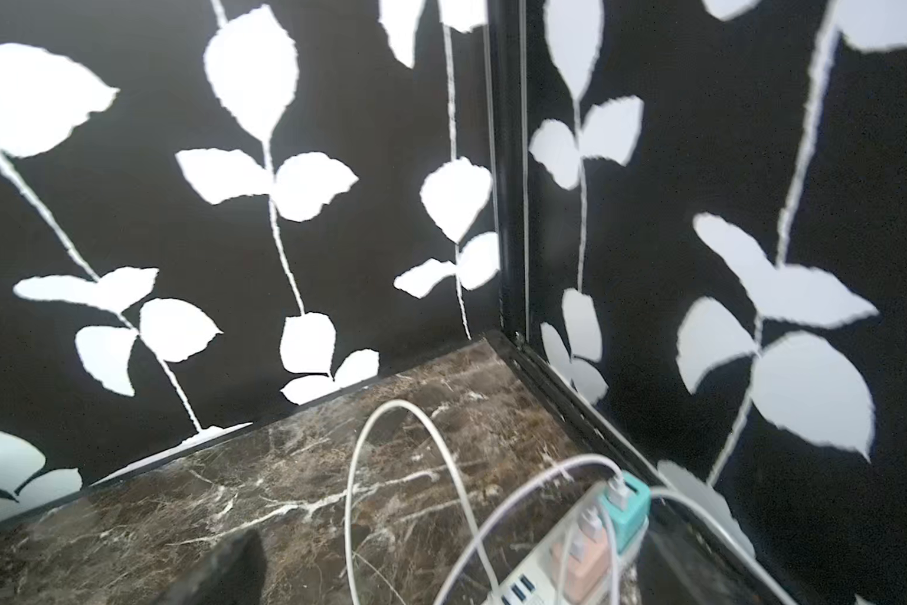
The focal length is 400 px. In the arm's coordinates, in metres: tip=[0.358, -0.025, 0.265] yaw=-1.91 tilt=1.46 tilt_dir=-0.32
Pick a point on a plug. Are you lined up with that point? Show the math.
Plug: at (625, 497)
Where the gripper would land if lowered straight down: below the picture
Offset right in the picture ≈ 0.101 m
Offset up in the picture ≈ 0.122 m
Picture right, in the arm's axes = (cos(yaw), sin(yaw)) = (cos(-1.91), sin(-1.91)) = (-0.333, -0.943)
Picture up, in the arm's axes = (-sin(yaw), cos(yaw)) = (0.943, -0.333)
Move = offset right × picture right + offset up × picture up = 0.101 × (-0.333, -0.943) + 0.122 × (0.943, -0.333) = (0.081, -0.136) m
Target = tip + move = (0.358, -0.025) + (0.081, -0.136) = (0.439, -0.161) m
Distance to move = √(0.081² + (-0.136)²) = 0.158 m
Lined up (within 0.02 m)? 0.158 ≥ 0.02, so no
